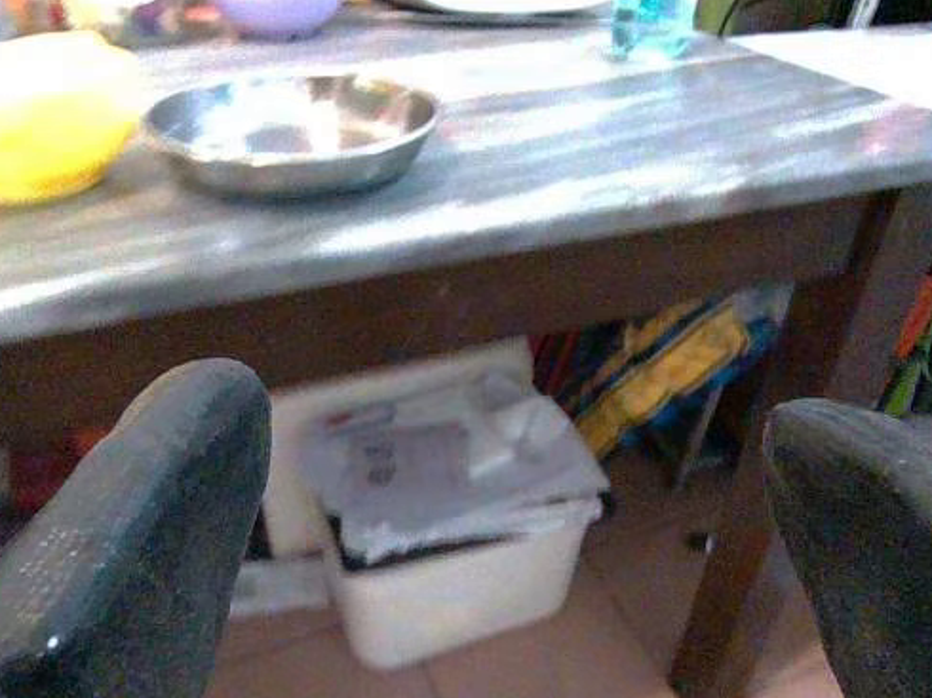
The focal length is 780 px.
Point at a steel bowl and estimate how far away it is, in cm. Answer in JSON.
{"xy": [288, 135], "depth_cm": 44.0}
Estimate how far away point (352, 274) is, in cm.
35.1
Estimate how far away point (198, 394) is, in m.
0.084
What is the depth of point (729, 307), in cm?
86.8
